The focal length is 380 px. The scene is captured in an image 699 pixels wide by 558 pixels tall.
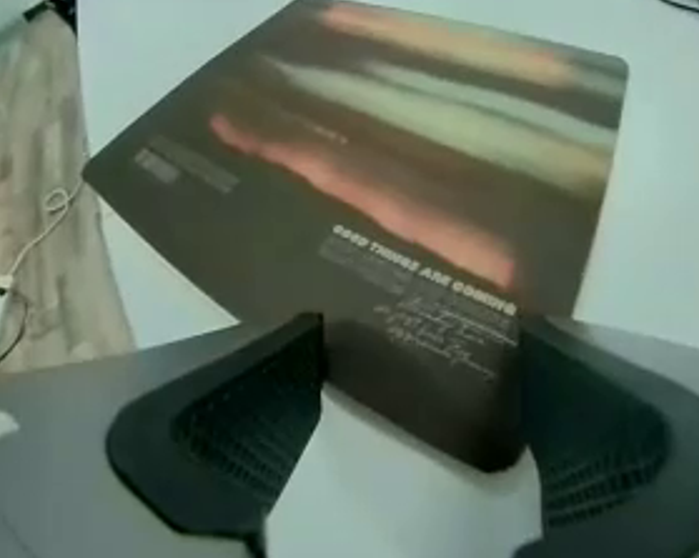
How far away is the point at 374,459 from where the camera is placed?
0.115 meters

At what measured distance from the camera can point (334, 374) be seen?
4.85 inches

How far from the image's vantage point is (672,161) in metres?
0.121

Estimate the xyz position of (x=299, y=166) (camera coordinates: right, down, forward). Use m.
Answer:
(-0.022, -0.047, 0.158)

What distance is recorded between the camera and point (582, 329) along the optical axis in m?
0.086

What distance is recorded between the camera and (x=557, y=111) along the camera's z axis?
0.141m

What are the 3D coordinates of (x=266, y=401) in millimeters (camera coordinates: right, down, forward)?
(-17, 26, 84)

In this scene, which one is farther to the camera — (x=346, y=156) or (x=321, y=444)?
(x=346, y=156)

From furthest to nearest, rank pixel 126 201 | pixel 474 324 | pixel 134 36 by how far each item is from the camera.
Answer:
pixel 134 36, pixel 126 201, pixel 474 324

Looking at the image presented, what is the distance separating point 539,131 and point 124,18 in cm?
38.5

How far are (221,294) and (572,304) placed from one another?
4.72 inches

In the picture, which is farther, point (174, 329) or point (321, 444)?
point (174, 329)

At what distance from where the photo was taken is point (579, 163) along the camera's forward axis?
0.130m

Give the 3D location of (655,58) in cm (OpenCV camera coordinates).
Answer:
(17.2, -11.0, 14.3)

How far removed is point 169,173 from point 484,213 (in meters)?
0.145

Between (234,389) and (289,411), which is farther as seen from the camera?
(289,411)

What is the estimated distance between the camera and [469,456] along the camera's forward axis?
0.107 meters

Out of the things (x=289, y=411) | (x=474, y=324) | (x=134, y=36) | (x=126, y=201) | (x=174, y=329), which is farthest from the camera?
(x=134, y=36)

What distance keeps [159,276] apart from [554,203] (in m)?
0.156

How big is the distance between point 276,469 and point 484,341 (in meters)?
0.067

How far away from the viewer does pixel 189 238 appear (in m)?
0.155

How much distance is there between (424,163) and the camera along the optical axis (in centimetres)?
14.5

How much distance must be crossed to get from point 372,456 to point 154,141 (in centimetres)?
17.9
